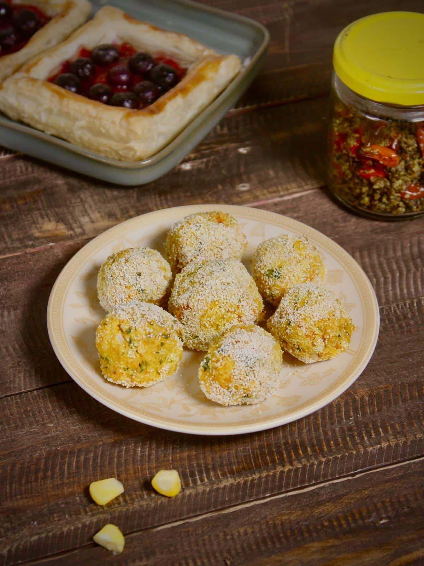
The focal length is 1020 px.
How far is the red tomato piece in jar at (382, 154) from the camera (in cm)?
63.8
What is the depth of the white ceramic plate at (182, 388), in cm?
57.8
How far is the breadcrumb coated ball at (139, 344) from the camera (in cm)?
55.1
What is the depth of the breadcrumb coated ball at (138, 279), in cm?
59.0
